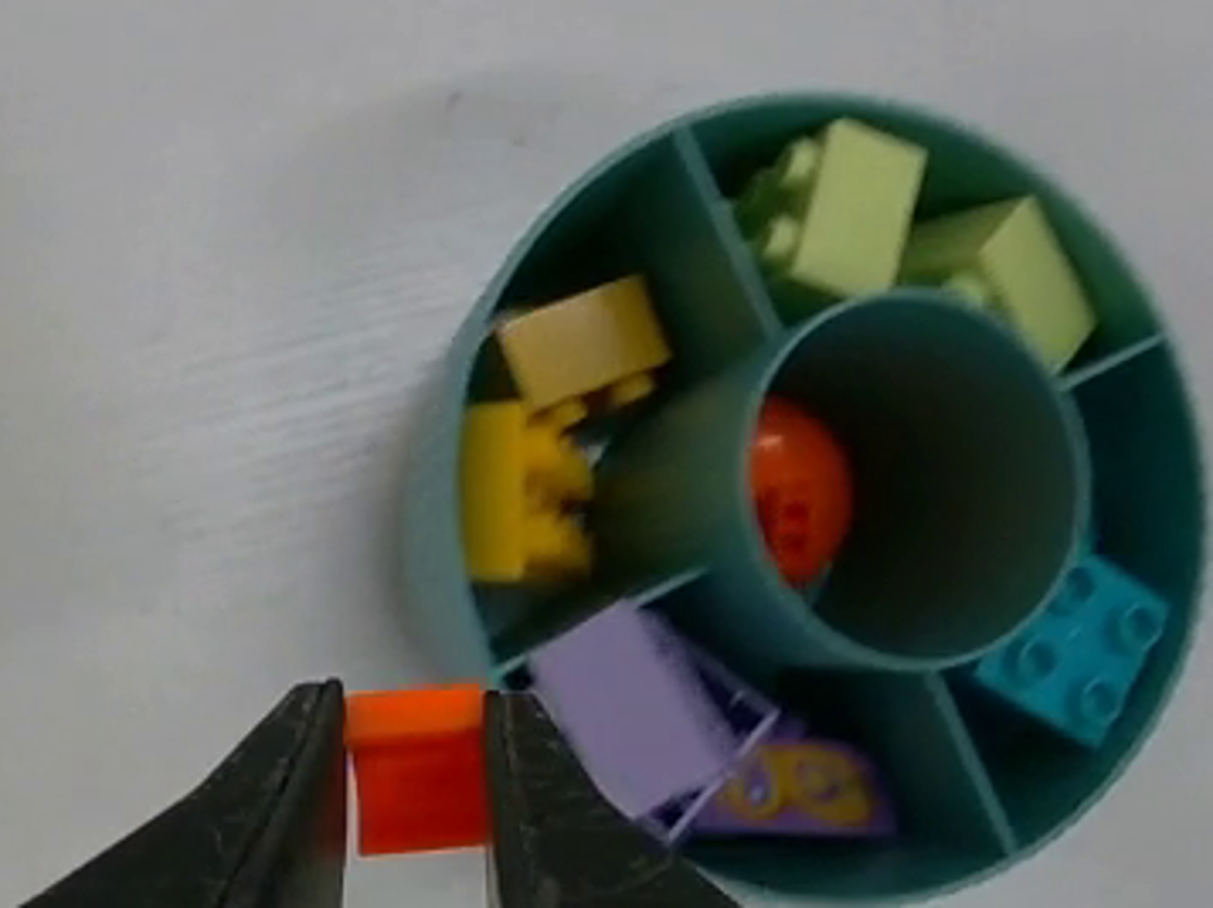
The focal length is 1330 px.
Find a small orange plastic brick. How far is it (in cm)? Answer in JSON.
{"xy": [409, 739], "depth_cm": 14.4}
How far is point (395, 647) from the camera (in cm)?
31.8
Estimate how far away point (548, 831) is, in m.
0.098
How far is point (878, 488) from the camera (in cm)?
28.1
